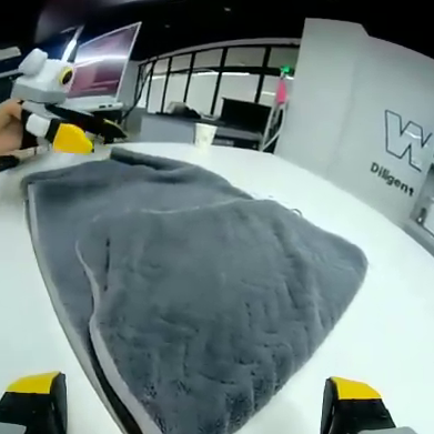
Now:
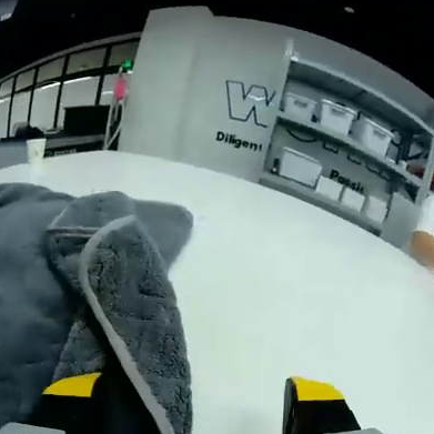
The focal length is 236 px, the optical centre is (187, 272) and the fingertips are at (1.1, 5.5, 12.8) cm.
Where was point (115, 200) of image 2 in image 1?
[301, 220]
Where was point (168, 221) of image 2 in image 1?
[348, 261]
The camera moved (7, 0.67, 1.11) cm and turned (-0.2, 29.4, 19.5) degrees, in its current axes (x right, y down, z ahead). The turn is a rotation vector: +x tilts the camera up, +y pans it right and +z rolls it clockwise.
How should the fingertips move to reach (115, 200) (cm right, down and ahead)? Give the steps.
In image 1: (301, 220)
Lens distortion: too large to triangulate
Depth ≈ 28.8 cm
Right of the camera ≈ -9.4 cm
Down from the camera ≈ -9.4 cm
Offset = (right, down, depth) − fingertips = (-9.4, -9.4, 28.8) − (1.1, 5.5, 12.8) = (-10.5, -14.9, 16.0) cm
Between the fingers? no
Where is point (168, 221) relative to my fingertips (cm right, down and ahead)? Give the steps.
In image 1: (348, 261)
Lens distortion: too large to triangulate
Depth ≈ 30.6 cm
Right of the camera ≈ -2.6 cm
Down from the camera ≈ -6.7 cm
Offset = (right, down, depth) − fingertips = (-2.6, -6.7, 30.6) − (1.1, 5.5, 12.8) = (-3.7, -12.2, 17.8) cm
Between the fingers? no
